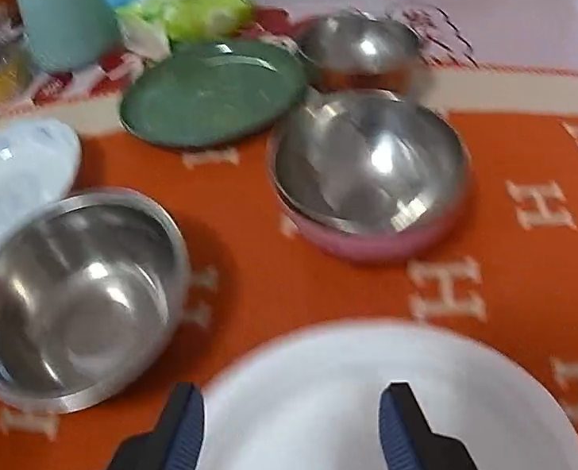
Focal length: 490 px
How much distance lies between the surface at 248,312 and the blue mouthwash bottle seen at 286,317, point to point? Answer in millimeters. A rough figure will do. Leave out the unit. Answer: not found
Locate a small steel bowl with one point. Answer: 357,42
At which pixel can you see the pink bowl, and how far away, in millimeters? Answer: 372,174, 314 mm
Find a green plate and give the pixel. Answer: 213,90
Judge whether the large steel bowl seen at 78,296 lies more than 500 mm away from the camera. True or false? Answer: false
